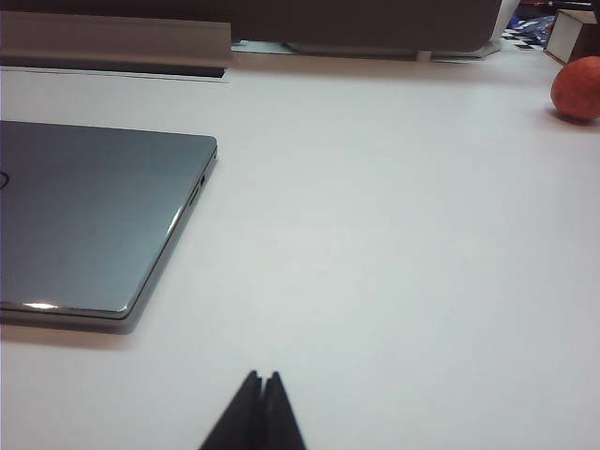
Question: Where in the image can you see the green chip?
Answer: No green chip visible

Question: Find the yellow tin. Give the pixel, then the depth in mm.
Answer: No yellow tin visible

